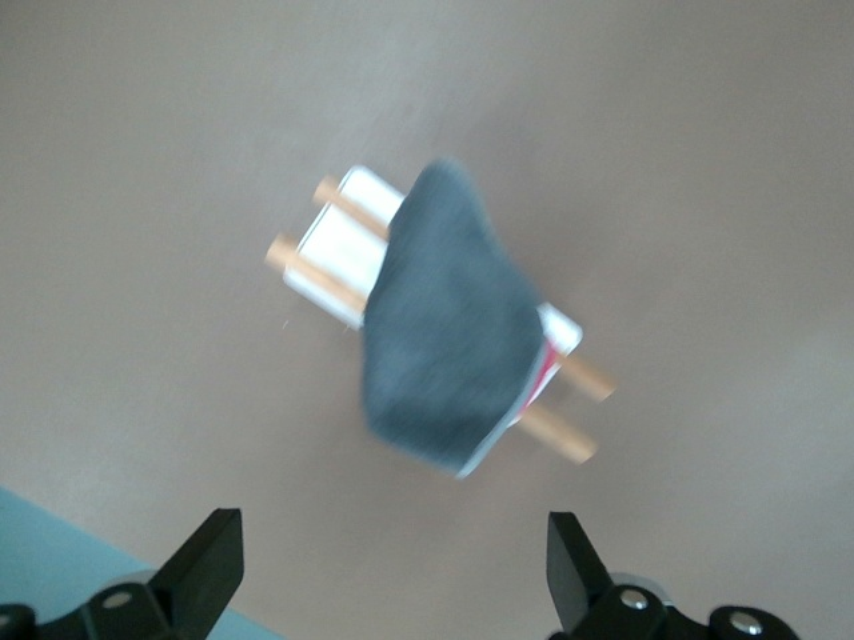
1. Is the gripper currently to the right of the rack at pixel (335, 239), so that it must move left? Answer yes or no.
Yes
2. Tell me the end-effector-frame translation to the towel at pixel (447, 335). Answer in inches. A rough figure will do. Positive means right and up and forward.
1, 2, 6
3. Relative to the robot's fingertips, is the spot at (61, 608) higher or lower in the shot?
Lower
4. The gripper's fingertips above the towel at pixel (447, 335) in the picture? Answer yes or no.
No
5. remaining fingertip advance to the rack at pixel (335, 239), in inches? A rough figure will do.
10
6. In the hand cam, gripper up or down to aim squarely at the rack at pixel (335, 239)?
up
